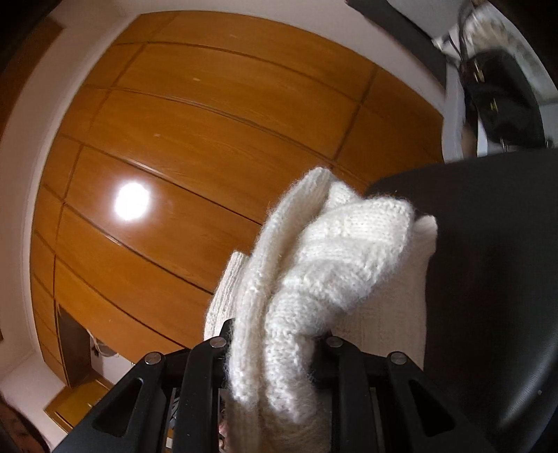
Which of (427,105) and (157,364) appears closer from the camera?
(157,364)

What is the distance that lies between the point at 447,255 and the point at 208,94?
1119 mm

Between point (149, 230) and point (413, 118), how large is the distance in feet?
5.011

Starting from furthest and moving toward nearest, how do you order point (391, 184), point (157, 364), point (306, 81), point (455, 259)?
point (306, 81), point (391, 184), point (455, 259), point (157, 364)

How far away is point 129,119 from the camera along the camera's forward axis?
81.6 centimetres

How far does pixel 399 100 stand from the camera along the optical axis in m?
0.860

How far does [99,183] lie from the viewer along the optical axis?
0.845m

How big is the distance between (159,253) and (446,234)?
1.064 meters

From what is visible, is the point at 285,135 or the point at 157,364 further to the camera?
the point at 285,135

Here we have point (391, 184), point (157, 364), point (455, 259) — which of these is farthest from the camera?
point (391, 184)

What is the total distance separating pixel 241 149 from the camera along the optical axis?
873 mm

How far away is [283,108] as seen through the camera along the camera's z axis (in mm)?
853

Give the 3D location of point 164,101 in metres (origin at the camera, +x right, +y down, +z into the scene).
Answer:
(-0.562, -0.727, 0.817)

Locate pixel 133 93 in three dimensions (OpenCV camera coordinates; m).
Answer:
(-0.801, -0.856, 0.792)

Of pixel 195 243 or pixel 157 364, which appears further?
pixel 195 243

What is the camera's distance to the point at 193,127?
0.847 metres

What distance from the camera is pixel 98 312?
36.24 inches

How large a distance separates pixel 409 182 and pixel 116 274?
1.342 metres

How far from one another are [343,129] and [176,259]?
3.255ft

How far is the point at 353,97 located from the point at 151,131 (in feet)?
3.385

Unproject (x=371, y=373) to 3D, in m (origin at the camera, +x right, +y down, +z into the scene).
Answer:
(0.036, 0.048, 0.063)

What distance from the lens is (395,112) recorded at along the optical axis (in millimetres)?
869

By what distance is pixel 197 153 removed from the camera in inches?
34.06
